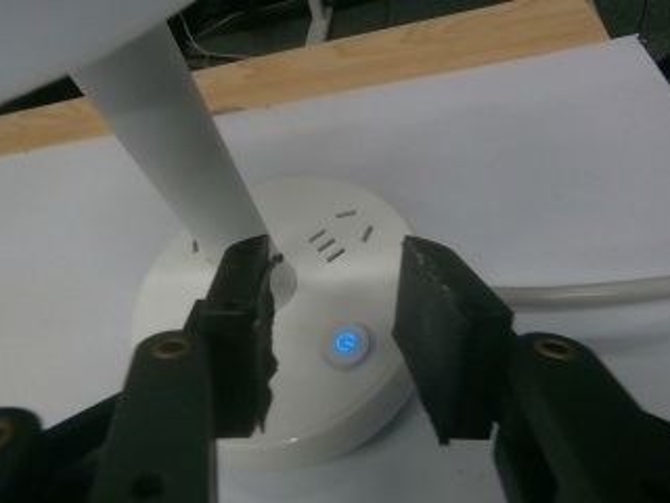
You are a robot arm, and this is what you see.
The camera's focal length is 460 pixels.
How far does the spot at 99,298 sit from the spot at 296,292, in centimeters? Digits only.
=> 12.4
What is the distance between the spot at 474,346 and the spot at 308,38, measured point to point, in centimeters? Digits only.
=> 155.0
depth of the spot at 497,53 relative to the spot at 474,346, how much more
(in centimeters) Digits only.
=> 22.4
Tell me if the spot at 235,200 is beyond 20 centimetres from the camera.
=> No
